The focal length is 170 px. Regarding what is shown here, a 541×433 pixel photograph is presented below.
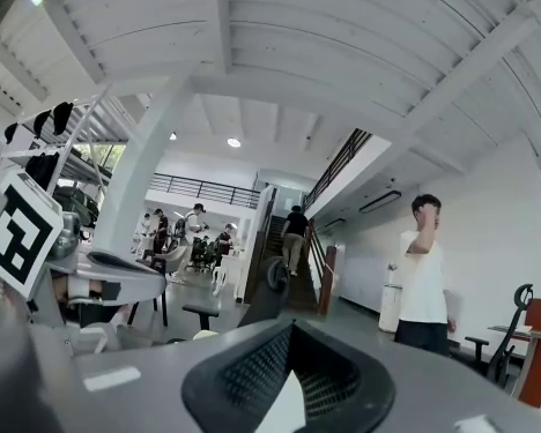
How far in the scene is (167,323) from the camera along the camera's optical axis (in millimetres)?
1388

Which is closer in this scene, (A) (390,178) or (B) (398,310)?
(B) (398,310)

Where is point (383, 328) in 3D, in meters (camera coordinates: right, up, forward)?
(1.682, -1.704, 1.975)

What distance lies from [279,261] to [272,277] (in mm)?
90

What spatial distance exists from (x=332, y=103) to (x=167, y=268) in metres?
2.21

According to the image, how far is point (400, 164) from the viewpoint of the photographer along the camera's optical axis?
2252 mm

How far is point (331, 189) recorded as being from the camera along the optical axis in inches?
146.94

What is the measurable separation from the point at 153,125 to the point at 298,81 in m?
1.39

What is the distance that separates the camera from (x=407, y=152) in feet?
6.52

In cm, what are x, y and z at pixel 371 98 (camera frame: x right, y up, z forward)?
(101.6, 128.8, 148.4)

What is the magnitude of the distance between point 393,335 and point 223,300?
275.4cm

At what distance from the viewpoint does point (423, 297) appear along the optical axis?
730 mm

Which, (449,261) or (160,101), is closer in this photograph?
(160,101)

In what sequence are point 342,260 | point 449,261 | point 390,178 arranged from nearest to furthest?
point 449,261 < point 390,178 < point 342,260

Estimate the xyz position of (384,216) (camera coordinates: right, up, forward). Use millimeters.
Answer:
(2532, 43, 3389)

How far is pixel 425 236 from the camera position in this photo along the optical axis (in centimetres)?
76.1

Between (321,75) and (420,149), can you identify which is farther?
(420,149)

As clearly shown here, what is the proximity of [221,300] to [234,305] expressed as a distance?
0.800ft

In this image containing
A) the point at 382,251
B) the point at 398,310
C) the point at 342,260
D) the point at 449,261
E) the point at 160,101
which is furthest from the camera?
the point at 342,260

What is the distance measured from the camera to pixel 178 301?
7.159 feet

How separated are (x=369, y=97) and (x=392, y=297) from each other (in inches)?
105.13

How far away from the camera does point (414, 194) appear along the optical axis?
259.3 centimetres

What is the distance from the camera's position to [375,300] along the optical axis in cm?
294.8
